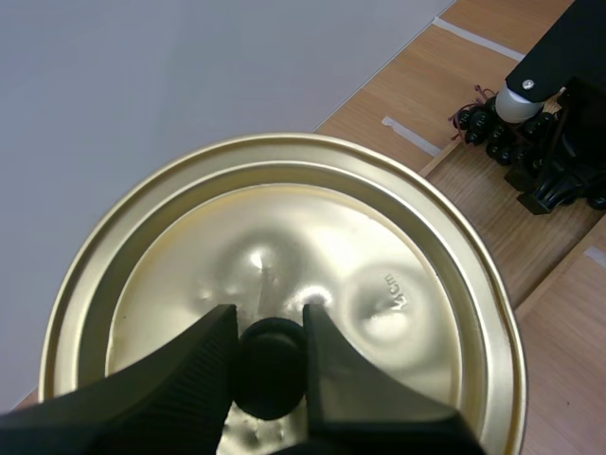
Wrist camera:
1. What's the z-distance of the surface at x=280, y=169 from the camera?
around 14.4 cm
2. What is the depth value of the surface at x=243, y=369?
around 11.4 cm
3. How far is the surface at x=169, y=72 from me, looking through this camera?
around 53.2 cm
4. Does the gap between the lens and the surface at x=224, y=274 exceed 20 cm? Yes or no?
no
